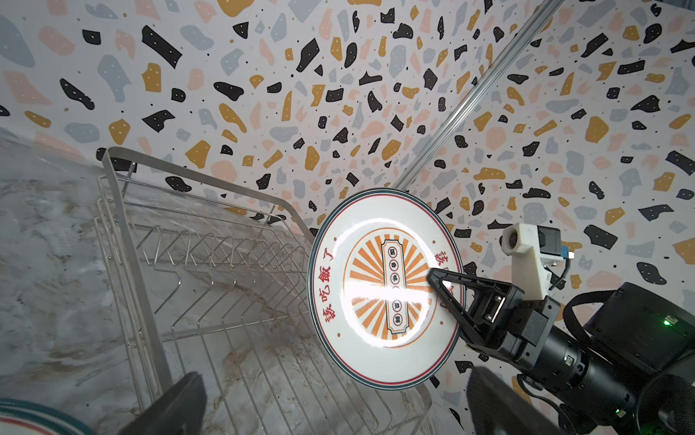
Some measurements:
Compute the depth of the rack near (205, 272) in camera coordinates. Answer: around 0.404 m
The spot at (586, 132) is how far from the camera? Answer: around 0.699 m
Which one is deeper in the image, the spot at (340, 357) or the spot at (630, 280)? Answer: the spot at (630, 280)
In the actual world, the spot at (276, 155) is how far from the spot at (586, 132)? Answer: around 0.753 m
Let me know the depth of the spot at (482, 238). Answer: around 0.765 m
